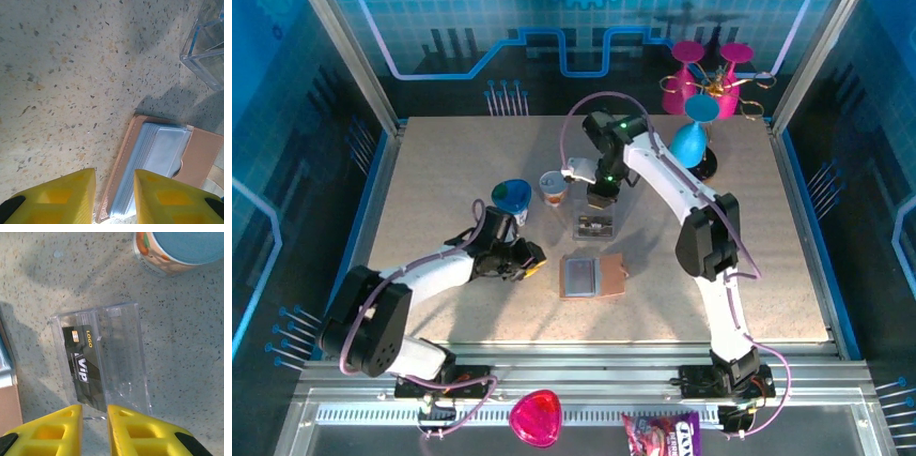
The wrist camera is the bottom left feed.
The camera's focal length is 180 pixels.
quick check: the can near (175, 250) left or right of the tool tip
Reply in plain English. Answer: The answer is right.
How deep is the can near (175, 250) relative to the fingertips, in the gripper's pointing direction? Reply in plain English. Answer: Something like 82 millimeters.
